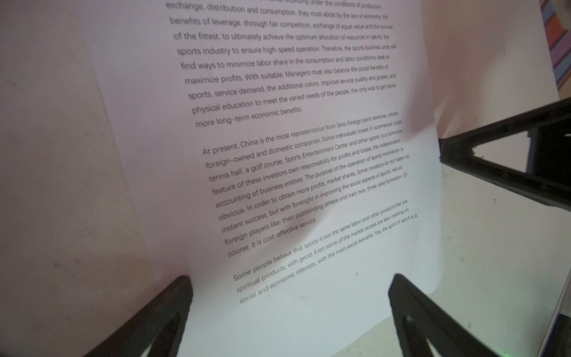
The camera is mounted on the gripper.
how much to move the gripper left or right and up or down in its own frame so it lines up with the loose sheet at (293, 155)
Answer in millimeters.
You'd move 6mm right and 45mm up.
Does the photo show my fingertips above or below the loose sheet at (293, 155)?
In the photo, the fingertips are below the loose sheet at (293, 155).
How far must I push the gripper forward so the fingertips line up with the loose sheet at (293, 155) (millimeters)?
About 49mm along the axis.
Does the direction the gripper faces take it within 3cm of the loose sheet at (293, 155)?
Nope
